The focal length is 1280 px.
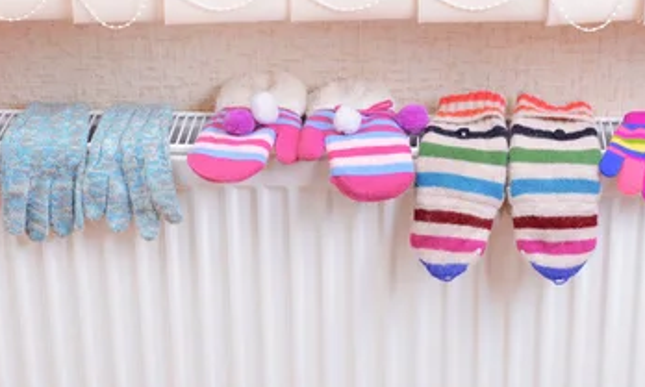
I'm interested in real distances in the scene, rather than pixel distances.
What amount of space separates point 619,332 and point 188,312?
465mm

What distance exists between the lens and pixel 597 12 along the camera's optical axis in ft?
4.17

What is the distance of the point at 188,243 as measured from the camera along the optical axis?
1369 mm

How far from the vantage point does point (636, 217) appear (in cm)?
133

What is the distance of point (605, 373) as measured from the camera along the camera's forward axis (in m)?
1.40

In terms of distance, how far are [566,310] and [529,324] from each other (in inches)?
1.7

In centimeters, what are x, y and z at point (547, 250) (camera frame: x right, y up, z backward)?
(22, -6, -127)

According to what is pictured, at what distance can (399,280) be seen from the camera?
4.50 ft

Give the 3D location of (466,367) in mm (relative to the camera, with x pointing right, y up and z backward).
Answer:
(156, -190, -1411)

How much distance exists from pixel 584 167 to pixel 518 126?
0.27 feet

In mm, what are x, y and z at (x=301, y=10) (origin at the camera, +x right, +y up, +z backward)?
(-21, 185, -1288)

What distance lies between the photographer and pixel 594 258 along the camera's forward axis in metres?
1.35

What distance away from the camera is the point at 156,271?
1.38 meters

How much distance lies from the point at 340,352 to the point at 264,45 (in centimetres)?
35

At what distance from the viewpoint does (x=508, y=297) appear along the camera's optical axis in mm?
1371

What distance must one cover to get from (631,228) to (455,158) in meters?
0.20

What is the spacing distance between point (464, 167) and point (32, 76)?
0.50 m

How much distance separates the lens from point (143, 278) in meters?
1.38
